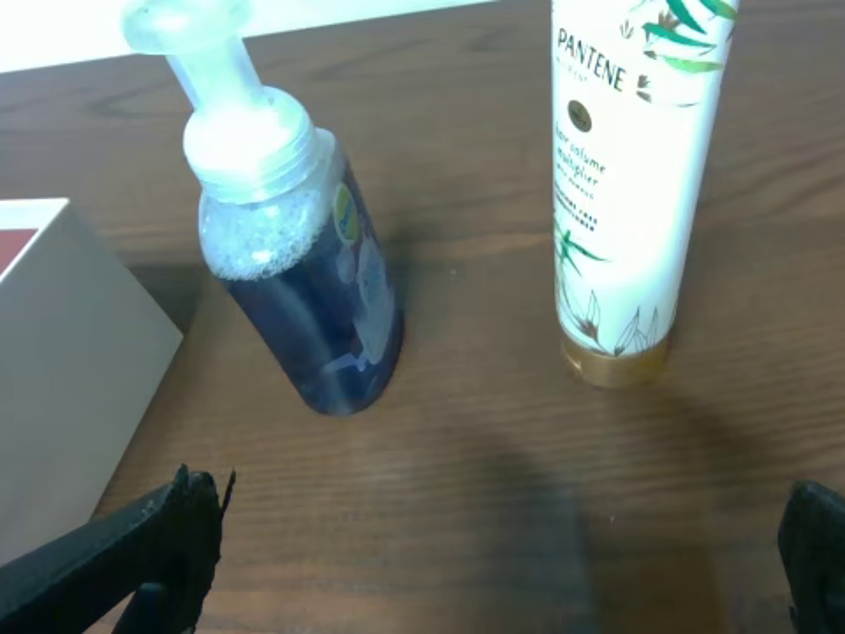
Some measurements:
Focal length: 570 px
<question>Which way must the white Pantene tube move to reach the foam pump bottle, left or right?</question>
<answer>left</answer>
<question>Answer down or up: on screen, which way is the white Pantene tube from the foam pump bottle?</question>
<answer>up</answer>
